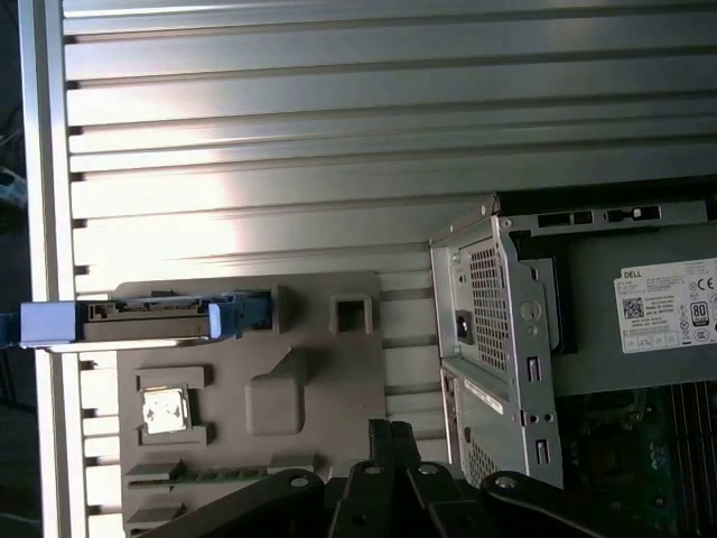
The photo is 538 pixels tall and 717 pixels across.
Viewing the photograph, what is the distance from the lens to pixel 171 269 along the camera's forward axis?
0.373 metres

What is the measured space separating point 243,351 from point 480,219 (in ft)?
0.738

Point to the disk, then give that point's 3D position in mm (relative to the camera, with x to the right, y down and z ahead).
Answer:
(147, 319), at (-104, 22, 217)

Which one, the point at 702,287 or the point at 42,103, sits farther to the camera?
the point at 42,103

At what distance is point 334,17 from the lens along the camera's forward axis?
382 mm

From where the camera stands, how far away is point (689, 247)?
22.2 cm

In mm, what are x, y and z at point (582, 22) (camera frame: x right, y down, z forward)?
(198, -222, 387)

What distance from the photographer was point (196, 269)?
0.373 meters

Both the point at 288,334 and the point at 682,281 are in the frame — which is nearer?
the point at 682,281

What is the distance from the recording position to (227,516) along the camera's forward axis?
9.1cm

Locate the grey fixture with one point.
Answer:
(304, 392)

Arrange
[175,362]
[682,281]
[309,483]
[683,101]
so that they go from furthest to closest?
[683,101], [175,362], [682,281], [309,483]

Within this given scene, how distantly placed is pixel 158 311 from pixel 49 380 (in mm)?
226

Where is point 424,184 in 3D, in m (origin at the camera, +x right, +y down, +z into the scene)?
(0.056, -0.077, 0.379)

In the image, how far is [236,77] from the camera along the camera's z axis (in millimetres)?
379

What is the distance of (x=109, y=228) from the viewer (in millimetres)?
372

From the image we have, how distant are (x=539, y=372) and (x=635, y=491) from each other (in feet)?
0.813

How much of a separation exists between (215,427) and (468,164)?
30.6cm

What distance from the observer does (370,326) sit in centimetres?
33.2
